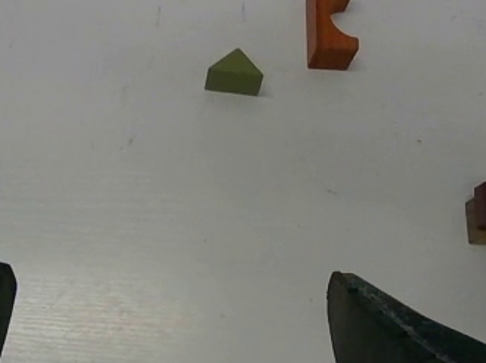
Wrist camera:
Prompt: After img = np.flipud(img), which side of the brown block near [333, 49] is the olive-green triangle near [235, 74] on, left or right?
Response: left

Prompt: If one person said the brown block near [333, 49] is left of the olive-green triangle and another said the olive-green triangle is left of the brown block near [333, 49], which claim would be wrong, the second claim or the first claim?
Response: the first claim

